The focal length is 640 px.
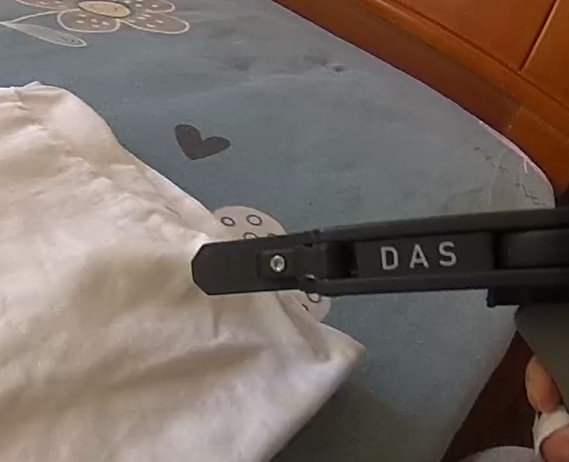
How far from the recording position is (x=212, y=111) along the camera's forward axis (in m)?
0.436

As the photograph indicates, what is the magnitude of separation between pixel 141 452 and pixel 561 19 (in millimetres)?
676

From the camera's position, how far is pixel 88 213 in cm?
26.1

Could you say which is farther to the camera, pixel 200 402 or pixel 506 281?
pixel 200 402

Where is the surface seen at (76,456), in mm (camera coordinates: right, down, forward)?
(-61, 67, 175)

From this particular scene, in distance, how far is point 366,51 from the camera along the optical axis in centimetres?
77.3

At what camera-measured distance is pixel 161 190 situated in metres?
0.307

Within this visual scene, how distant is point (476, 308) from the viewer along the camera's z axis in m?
0.386

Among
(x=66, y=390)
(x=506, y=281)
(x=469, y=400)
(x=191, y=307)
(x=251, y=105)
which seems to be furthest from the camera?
(x=251, y=105)

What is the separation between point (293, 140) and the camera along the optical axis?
0.448m

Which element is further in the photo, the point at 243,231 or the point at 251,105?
the point at 251,105

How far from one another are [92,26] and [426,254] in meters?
0.441

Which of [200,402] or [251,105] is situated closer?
[200,402]

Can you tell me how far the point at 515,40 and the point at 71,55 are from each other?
503 millimetres

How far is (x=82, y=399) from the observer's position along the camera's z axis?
0.618ft

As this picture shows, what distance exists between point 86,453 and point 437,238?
0.119 m

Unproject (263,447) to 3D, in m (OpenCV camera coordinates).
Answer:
(-0.006, 0.074, 0.210)

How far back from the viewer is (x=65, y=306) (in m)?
0.206

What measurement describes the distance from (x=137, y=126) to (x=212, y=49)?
19.2 centimetres

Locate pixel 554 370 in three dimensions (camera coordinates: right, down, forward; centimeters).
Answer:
(8.8, 4.0, 18.8)

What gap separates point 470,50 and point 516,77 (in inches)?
2.38

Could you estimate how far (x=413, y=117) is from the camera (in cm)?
60.3

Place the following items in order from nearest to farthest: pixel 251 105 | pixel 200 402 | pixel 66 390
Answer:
pixel 66 390, pixel 200 402, pixel 251 105
